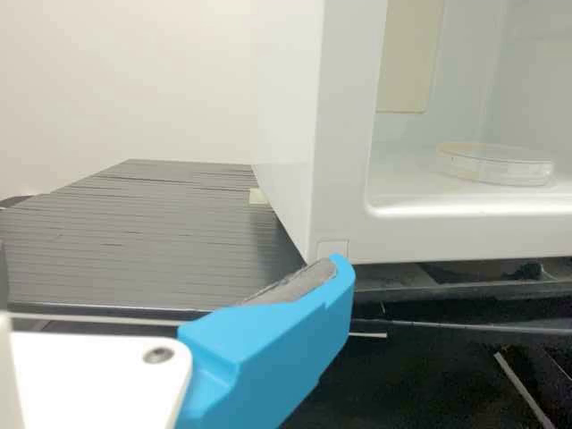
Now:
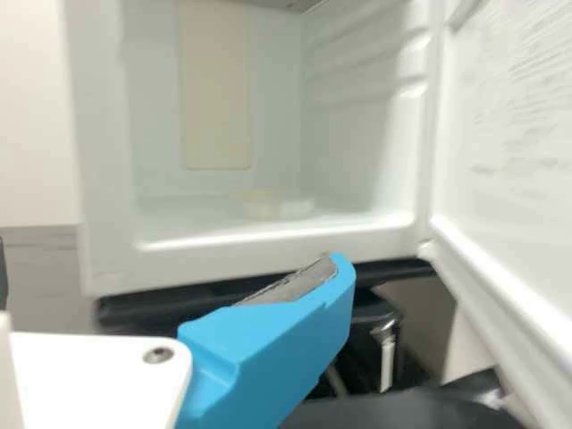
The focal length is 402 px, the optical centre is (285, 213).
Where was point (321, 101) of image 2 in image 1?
[538, 28]
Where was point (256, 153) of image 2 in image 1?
[437, 93]
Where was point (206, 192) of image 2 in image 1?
[372, 138]
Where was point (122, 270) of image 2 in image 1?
[347, 237]
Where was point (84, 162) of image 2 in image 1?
[324, 102]
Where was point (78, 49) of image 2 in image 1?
out of view
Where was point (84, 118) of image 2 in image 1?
[332, 43]
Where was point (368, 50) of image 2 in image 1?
out of view
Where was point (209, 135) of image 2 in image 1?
[385, 69]
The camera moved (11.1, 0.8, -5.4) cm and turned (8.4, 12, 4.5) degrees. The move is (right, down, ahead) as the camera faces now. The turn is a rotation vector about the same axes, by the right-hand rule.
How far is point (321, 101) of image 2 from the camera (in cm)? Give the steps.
Match in image 1: (538, 28)
Lens distortion: small
Without the rotation = (538, 28) rotated by (-8.4, -12, -4.5) degrees = (413, 96)
Shift in x = 413 - 321 = 92 px
Pixels from centre = 413 - 285 = 128 px
Depth = (focal length * move right - pixels from centre * move ahead) / shift = (402 * 11.1 - 128 * (-5.4)) / 92 = (4462.2 - (-691.2)) / 92 = 5153.4 / 92 = 56.0 cm
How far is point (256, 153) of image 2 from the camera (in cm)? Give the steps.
Match in image 1: (437, 93)
Lens distortion: small
Without the rotation = (437, 93) rotated by (-8.4, -12, -4.5) degrees = (337, 152)
Shift in x = 337 - 256 = 81 px
Pixels from centre = 337 - 285 = 52 px
Depth = (focal length * move right - pixels from centre * move ahead) / shift = (402 * 11.1 - 52 * (-5.4)) / 81 = (4462.2 - (-280.8)) / 81 = 4743 / 81 = 58.6 cm
